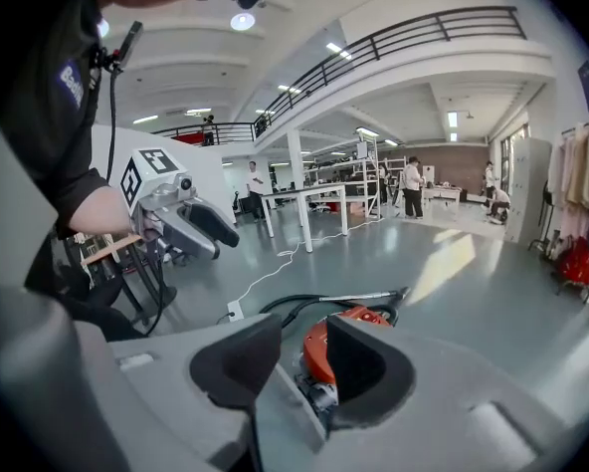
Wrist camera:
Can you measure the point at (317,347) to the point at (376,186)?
~3.45 m.
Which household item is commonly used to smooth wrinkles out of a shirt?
A clothes iron
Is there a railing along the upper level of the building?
Yes, a dark railing runs along the upper level.
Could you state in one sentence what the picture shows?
The picture shows a wide-angle view from a gripper in a large, bright workspace, with another gripper on the left and people in the background.
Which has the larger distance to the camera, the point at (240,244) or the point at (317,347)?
The point at (240,244).
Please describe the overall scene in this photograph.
The photograph shows a spacious indoor work area with a smooth grey floor, white walls and an upper level bordered by a dark railing. Gripper jaws occupy the foreground, with a red-orange object and a dark hose on the floor just beyond them. Several people, tables and shelving are visible in the background, while a person in a dark shirt is partly visible on the left.
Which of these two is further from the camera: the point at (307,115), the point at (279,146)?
The point at (279,146).
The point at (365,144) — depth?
~2.35 m.
